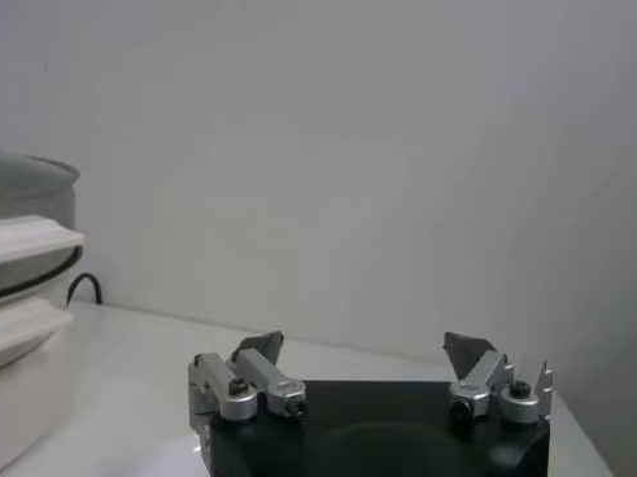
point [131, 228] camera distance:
61 cm
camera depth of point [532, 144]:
49 cm
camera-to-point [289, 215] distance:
56 cm
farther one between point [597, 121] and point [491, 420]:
point [597, 121]
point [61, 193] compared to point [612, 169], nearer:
point [61, 193]
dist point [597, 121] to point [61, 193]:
55 cm
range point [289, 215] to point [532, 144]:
31 cm
